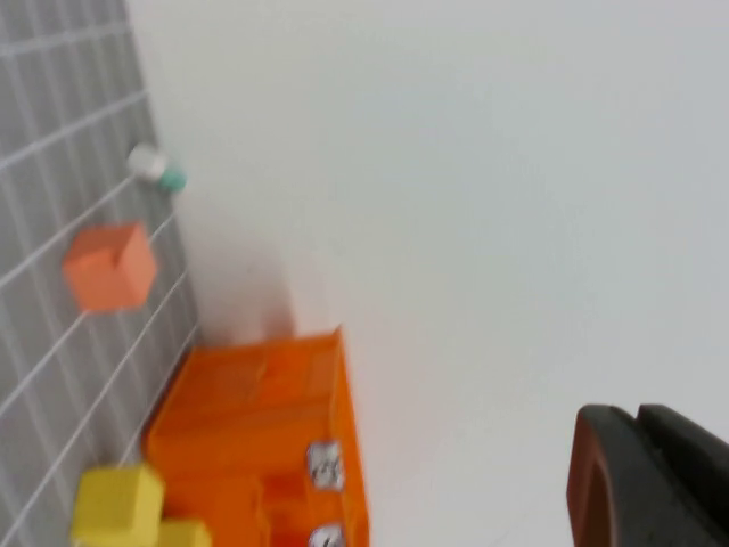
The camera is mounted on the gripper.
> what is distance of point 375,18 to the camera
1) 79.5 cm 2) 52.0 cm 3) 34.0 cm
2)
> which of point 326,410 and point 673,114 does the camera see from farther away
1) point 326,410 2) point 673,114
2)
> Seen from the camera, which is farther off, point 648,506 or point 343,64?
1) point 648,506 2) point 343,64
2)
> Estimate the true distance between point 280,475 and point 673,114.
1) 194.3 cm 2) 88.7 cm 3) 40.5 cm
3)
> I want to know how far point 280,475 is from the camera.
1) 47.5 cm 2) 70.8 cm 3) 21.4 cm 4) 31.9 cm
1)
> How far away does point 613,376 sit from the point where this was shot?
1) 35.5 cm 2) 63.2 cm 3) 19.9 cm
2)
